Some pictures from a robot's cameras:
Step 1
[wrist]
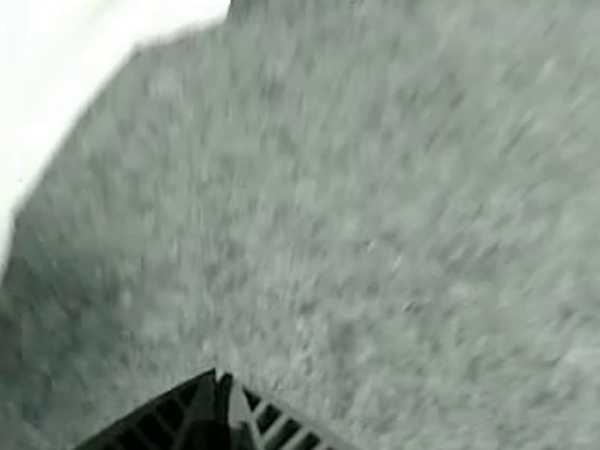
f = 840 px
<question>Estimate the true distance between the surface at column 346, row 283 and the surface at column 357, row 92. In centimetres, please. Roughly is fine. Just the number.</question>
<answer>5</answer>
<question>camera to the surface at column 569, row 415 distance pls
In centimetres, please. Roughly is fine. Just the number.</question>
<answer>18</answer>
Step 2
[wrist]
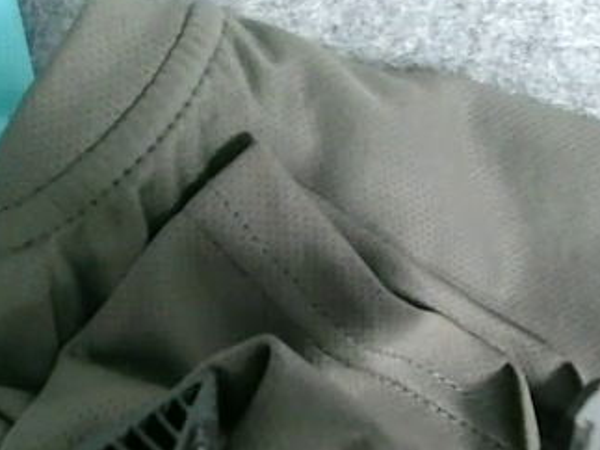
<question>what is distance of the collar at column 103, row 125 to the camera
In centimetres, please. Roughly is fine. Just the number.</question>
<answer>14</answer>
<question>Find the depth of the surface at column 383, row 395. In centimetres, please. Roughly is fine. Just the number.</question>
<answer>16</answer>
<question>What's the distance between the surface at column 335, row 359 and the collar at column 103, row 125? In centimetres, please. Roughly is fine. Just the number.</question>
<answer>6</answer>
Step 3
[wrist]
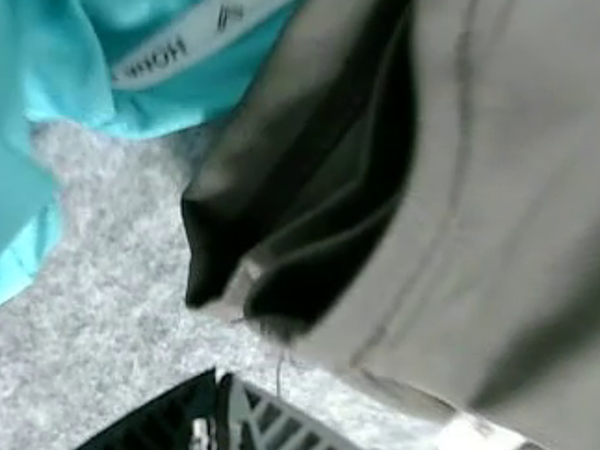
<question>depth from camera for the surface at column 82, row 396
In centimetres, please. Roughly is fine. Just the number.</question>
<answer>20</answer>
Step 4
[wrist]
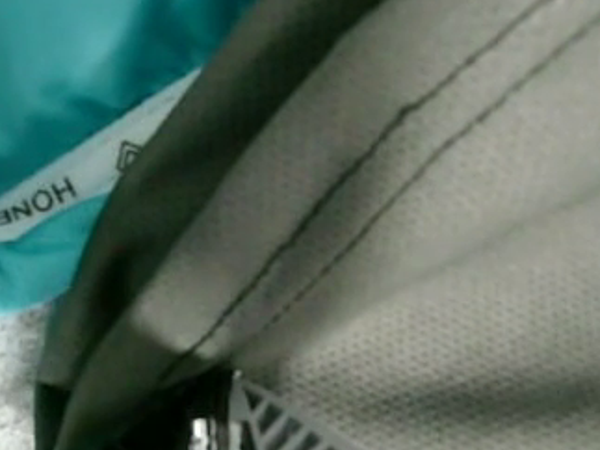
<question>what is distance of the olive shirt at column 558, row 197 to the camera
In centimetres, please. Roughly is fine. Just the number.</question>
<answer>13</answer>
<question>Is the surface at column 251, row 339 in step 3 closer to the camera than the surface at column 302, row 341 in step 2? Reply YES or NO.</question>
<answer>NO</answer>
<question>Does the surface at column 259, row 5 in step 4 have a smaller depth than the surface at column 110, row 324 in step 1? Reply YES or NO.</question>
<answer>YES</answer>
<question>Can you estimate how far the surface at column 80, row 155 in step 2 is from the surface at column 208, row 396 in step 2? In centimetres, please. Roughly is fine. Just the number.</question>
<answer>5</answer>
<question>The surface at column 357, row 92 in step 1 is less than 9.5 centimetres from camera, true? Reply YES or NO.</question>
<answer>NO</answer>
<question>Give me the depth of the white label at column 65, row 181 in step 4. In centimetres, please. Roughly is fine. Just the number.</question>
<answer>12</answer>
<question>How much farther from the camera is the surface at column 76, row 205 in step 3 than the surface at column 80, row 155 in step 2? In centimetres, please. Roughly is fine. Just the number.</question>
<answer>3</answer>
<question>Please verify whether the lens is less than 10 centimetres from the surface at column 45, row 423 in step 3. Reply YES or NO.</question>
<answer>NO</answer>
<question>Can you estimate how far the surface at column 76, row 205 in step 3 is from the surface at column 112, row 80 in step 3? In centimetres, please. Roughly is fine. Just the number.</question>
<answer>3</answer>
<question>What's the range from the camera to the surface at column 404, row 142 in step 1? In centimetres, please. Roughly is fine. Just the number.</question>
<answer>20</answer>
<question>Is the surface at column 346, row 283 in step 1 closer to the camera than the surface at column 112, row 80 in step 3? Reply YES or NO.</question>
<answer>NO</answer>
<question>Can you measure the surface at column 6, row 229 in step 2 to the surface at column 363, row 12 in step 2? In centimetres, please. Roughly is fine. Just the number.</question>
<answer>9</answer>
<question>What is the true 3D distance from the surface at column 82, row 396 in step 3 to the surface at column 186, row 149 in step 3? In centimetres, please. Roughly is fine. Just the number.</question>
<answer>7</answer>
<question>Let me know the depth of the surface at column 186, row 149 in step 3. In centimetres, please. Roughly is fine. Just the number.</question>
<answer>17</answer>
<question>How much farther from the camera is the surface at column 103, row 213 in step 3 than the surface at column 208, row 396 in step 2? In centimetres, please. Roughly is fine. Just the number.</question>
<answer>5</answer>
